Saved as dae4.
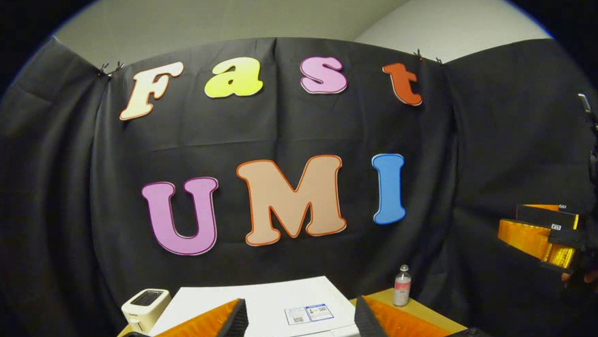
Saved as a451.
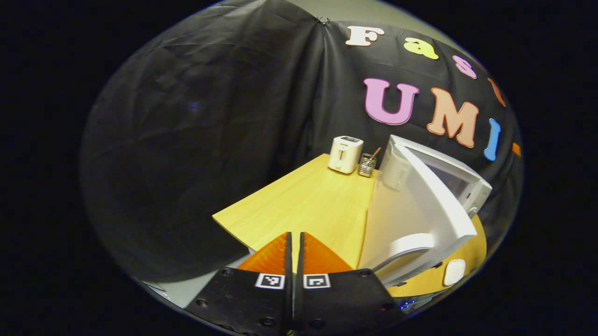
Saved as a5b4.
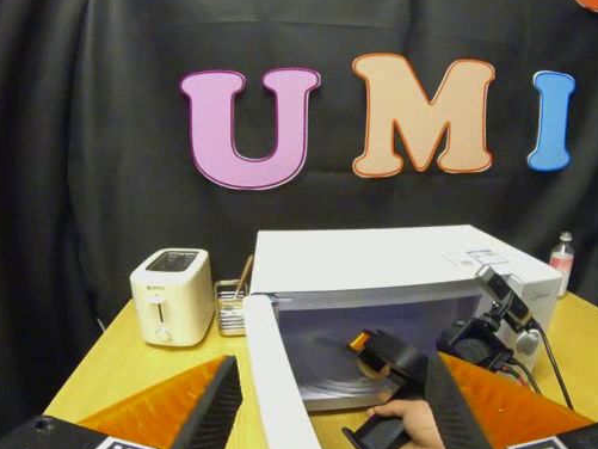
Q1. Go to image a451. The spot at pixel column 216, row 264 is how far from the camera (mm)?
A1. 624

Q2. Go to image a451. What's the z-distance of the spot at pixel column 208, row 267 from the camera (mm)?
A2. 572

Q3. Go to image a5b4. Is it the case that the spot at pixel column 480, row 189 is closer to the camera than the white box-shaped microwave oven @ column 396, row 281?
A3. Nope

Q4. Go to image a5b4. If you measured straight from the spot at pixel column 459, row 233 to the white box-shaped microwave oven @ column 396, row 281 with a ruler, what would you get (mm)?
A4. 256

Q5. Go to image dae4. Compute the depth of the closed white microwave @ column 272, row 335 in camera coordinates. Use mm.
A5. 233

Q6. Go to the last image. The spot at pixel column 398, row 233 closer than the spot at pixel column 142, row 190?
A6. Yep

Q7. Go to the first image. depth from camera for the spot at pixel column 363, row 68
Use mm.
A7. 858

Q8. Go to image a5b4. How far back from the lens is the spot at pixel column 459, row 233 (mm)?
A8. 604

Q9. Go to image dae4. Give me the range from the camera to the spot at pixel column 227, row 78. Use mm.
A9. 752

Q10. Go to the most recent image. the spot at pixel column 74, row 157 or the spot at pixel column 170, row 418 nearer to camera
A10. spot at pixel column 170, row 418

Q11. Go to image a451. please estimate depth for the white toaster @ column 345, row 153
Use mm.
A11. 604

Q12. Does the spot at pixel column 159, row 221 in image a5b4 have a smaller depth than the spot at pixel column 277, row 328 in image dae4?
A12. Nope

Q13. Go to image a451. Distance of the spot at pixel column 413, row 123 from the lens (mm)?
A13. 571

